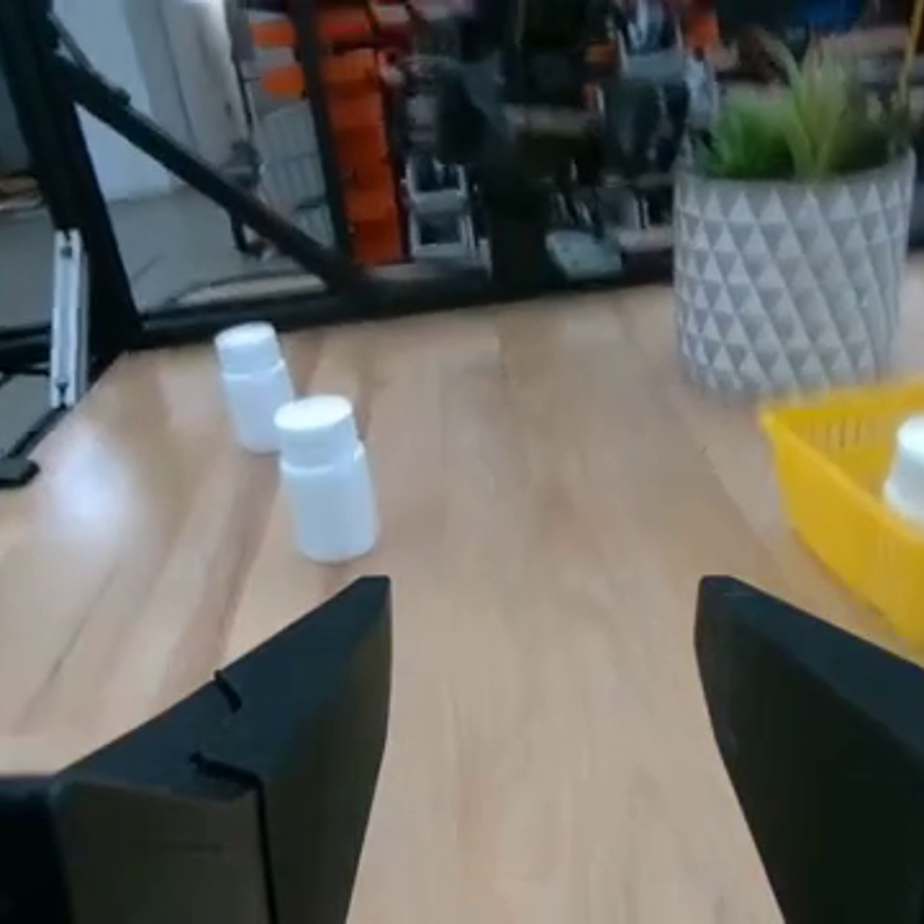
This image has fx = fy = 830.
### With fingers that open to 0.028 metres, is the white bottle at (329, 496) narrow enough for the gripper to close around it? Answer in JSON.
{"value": false}

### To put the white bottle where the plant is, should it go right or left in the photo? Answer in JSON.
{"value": "right"}

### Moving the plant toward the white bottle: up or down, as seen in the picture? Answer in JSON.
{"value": "down"}

